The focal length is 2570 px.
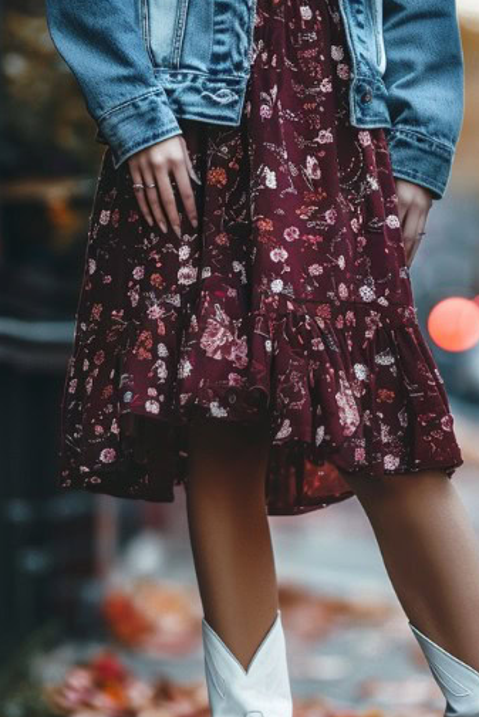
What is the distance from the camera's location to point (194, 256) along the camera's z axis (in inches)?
141

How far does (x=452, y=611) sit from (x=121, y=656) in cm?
514

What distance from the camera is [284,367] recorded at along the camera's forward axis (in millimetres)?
3376

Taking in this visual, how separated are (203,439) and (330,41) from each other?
606 mm

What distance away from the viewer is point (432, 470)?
143 inches

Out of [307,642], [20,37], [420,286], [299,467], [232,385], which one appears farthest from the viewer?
[420,286]

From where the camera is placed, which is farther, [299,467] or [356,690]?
[356,690]

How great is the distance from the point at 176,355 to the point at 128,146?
0.99ft

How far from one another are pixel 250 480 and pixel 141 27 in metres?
0.68

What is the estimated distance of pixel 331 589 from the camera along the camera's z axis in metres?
12.7

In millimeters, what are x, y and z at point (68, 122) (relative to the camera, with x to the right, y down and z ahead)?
(-523, -723, 7908)

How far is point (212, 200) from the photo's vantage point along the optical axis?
3581 millimetres

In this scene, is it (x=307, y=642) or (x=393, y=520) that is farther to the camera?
(x=307, y=642)

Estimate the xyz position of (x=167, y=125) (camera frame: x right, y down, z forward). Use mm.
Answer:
(-100, -320, 3539)

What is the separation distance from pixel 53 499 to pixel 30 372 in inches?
19.6

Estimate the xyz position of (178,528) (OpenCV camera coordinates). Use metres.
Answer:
(-0.37, 1.04, 15.63)

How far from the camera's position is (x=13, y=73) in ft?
25.4

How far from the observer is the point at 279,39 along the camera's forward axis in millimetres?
3671

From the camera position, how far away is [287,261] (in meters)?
3.48

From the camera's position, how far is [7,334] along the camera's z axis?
727 cm

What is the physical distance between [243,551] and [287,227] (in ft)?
1.79

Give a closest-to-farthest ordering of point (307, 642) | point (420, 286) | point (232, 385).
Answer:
point (232, 385) < point (307, 642) < point (420, 286)
